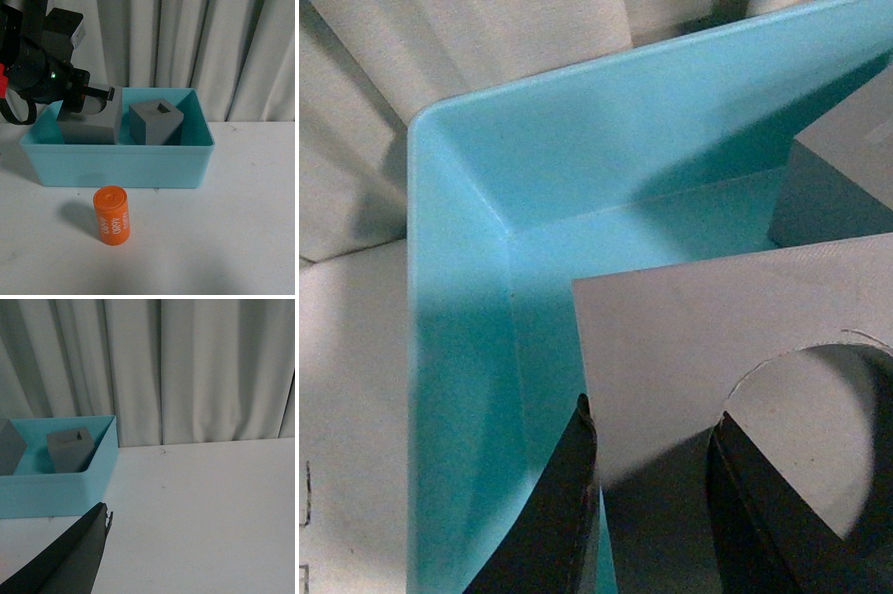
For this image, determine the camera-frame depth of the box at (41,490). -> Roughly 41 centimeters.
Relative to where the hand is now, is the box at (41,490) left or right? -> Left.
